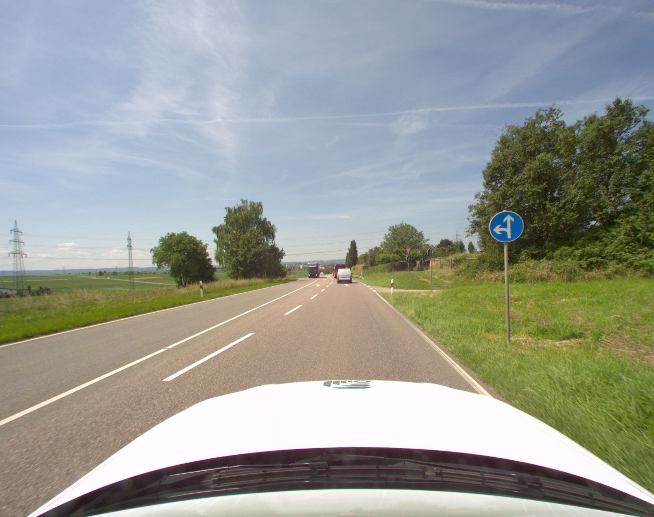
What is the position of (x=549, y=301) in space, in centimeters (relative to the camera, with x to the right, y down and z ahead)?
(680, 131, 856)

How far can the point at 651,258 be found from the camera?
610 inches

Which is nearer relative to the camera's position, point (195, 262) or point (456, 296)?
point (456, 296)

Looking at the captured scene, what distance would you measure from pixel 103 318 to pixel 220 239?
137ft

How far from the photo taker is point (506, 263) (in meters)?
21.4

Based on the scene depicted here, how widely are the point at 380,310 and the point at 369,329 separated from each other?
3.91 metres

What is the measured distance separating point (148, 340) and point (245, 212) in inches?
1838

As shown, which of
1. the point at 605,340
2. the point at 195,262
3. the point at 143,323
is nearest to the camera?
the point at 605,340

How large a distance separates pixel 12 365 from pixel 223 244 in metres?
46.8

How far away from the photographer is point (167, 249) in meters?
63.0

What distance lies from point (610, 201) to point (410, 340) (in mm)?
21213

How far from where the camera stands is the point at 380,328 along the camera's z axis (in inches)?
303

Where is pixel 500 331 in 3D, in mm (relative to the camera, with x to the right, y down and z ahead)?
(3890, 1617, 6321)

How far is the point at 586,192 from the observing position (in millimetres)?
17817

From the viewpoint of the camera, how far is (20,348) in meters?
6.79

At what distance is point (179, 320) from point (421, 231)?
70.3 meters

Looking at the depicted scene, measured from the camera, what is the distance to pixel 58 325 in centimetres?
886

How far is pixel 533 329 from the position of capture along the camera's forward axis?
637 cm

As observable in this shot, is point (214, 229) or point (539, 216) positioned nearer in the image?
point (539, 216)

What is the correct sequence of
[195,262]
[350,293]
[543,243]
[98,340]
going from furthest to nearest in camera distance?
[195,262] > [543,243] > [350,293] > [98,340]

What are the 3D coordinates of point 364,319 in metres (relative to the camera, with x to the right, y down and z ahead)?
(1.20, 1.91, 9.20)

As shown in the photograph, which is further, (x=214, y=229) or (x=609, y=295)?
(x=214, y=229)

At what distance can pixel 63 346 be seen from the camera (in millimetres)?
6862
